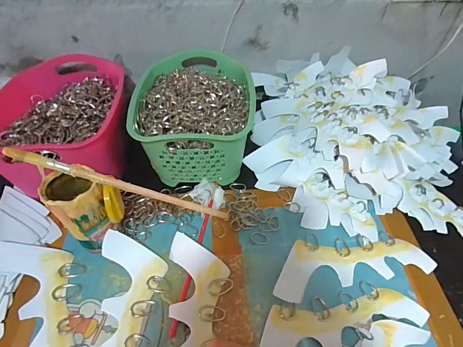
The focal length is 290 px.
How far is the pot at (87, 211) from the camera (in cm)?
40.2
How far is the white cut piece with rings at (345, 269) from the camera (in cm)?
42.0
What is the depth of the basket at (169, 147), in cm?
54.2
